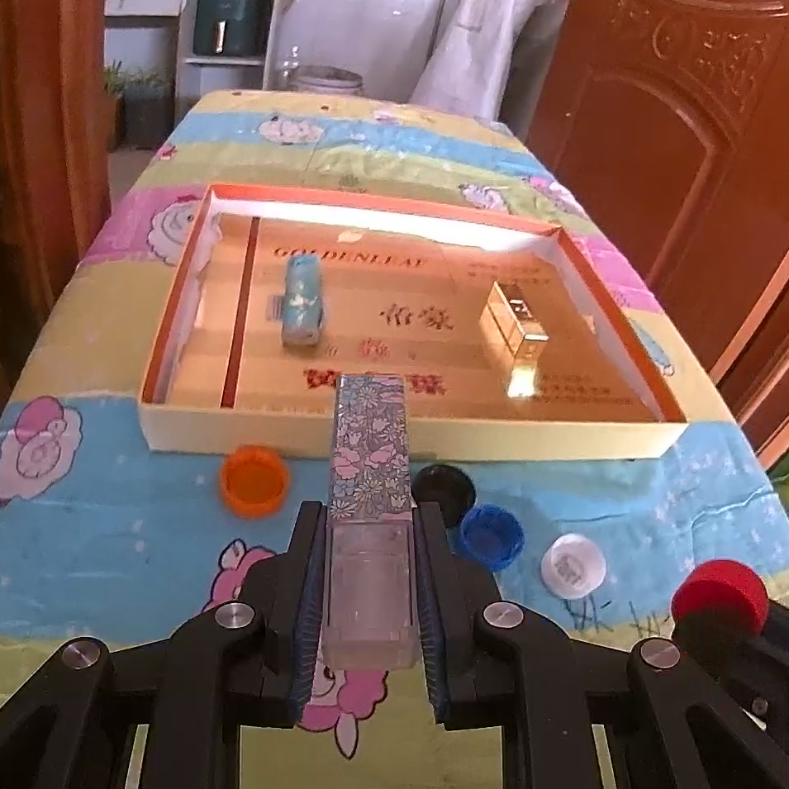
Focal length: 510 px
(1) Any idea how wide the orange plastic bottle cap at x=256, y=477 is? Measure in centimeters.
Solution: about 3.1 cm
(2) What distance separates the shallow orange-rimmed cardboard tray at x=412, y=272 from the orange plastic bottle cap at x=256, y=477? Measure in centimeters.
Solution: about 20.8 cm
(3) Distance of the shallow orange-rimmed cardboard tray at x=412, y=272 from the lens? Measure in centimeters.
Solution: about 36.8 cm
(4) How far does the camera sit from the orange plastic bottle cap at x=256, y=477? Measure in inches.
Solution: about 8.7 in
